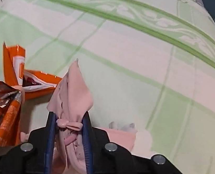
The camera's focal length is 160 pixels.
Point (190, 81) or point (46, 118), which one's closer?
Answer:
point (46, 118)
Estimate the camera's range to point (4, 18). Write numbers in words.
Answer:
twenty-four centimetres
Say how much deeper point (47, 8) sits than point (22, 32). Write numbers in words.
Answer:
five centimetres
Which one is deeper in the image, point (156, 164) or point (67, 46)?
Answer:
point (67, 46)
